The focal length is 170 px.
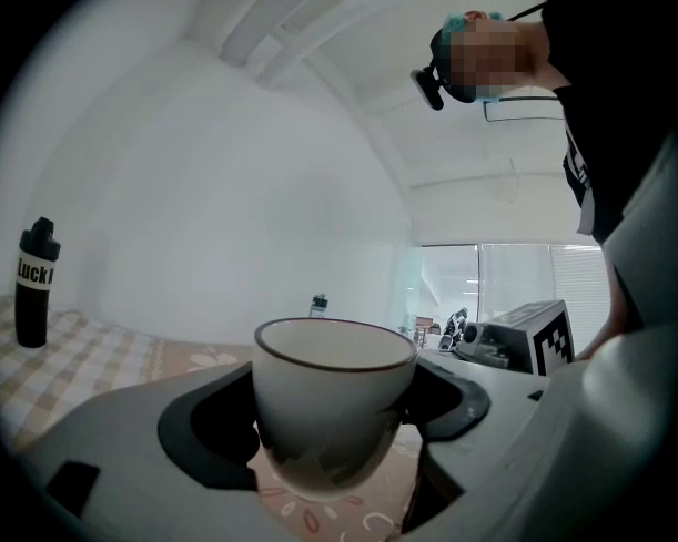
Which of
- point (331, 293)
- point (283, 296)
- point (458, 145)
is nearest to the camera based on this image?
point (283, 296)

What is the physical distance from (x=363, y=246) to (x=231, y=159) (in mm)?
934

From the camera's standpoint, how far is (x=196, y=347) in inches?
14.80

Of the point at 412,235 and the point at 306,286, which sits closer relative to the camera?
the point at 306,286

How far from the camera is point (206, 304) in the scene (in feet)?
1.460

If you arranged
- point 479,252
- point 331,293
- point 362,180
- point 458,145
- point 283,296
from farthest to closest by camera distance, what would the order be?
1. point 479,252
2. point 458,145
3. point 362,180
4. point 331,293
5. point 283,296

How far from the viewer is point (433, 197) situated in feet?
7.909

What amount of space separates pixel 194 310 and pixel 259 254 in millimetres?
297

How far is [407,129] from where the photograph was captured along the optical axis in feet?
5.503

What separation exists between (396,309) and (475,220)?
196.1 centimetres

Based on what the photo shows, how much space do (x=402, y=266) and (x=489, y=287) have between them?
5.518 feet

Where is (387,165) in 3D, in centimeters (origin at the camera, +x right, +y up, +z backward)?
(53.5, 114.8, -161.5)

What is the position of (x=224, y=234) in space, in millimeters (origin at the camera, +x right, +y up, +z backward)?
(-383, 125, -488)

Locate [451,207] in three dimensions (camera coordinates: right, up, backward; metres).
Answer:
(1.783, 1.009, -2.297)

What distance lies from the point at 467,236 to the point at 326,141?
2.480m

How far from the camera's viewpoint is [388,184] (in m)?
1.606

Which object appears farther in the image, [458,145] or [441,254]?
[441,254]

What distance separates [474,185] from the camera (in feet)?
6.885

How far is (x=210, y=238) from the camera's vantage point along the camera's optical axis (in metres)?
0.452

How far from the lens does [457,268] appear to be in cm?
250.9

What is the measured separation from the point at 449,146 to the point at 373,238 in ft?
6.473

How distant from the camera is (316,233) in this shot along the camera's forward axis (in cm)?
82.2

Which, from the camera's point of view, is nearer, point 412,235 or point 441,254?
point 412,235
